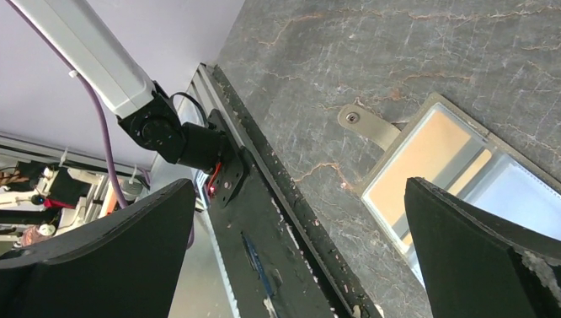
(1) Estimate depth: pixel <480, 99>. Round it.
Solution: Its depth is about 24 cm.
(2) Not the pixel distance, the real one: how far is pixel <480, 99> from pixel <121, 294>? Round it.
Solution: Just about 24 cm.
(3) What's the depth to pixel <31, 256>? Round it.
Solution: Pixel <31, 256> sits about 7 cm away.
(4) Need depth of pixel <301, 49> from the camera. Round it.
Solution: Around 46 cm.
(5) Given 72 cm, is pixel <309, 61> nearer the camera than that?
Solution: Yes.
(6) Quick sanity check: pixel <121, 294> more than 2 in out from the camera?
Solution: Yes.
